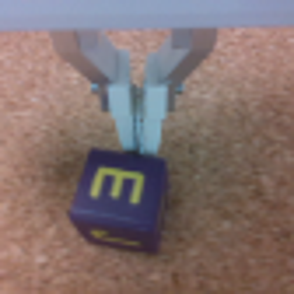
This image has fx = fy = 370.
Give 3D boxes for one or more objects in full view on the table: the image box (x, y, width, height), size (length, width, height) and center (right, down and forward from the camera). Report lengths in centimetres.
- purple cube: [70, 150, 98, 102]; [5.8, 3.6, 3.8]; [-0.7, 1.7, 17.5] cm

